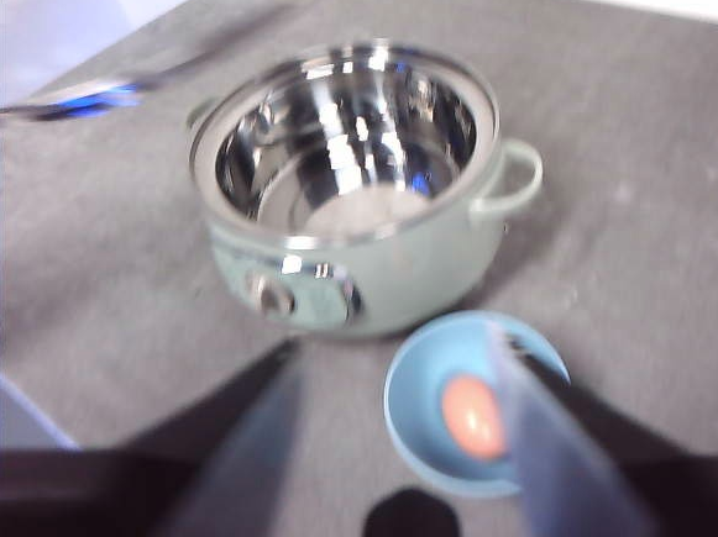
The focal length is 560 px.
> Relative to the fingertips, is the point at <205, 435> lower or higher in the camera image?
lower
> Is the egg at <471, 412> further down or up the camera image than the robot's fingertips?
down
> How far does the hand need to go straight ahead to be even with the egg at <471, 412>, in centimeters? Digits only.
18.6
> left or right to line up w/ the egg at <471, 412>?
right
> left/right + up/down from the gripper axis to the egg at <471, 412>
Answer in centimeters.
4.6 right and 16.8 down
